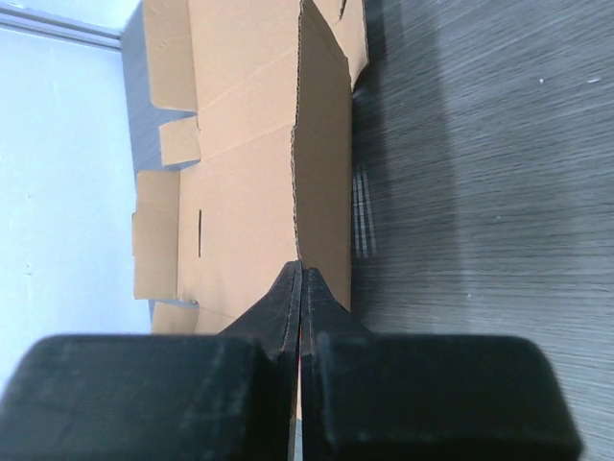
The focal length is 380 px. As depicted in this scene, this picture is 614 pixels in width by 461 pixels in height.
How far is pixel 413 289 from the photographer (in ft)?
0.818

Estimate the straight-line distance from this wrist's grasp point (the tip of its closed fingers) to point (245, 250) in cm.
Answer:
23.9

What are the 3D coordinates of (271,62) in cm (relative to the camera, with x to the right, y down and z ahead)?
(-3.4, -15.0, 33.5)

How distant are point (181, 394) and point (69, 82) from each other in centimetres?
82.3

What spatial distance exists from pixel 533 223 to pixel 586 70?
0.240 feet

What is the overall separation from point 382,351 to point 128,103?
77.8cm

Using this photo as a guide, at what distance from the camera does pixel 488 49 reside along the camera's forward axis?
200 millimetres

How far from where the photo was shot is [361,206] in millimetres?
278

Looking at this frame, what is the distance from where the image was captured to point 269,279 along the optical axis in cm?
35.0

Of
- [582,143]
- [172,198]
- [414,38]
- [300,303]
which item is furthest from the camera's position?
[172,198]

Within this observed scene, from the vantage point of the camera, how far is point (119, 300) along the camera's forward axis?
2.346 feet

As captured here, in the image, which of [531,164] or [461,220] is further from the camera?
[461,220]

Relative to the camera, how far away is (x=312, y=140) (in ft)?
0.645

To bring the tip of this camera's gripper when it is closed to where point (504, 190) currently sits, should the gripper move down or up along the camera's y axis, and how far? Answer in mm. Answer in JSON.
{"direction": "up", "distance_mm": 39}

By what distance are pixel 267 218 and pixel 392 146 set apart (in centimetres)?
14.4

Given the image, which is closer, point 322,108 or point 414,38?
point 322,108

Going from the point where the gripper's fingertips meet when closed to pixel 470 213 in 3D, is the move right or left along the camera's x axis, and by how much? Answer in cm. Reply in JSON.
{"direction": "right", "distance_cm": 9.6}

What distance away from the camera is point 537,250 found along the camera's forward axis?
0.191 meters

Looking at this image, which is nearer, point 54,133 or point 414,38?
point 414,38

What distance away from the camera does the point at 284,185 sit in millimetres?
329

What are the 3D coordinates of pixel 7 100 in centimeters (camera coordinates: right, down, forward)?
(-50.2, -21.6, 62.0)

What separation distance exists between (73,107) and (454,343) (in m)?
0.817

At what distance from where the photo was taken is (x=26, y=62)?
63.8cm

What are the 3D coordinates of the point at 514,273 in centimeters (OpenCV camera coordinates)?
(11.1, 2.3, 20.0)

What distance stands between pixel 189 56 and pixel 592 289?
1.472ft

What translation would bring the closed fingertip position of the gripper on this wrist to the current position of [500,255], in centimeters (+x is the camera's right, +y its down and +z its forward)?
(10.8, -0.4, 5.6)

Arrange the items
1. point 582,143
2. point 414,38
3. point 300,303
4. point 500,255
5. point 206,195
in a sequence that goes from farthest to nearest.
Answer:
point 206,195
point 414,38
point 500,255
point 582,143
point 300,303
